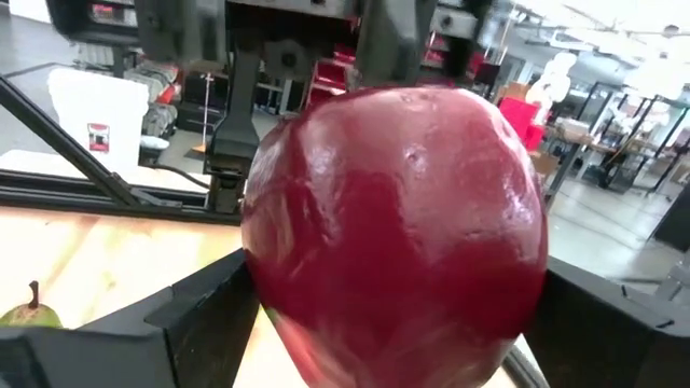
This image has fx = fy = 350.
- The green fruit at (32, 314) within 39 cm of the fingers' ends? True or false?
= true
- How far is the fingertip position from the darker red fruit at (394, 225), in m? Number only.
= 0.046
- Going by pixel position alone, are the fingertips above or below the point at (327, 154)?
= below
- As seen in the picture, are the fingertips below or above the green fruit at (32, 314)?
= above
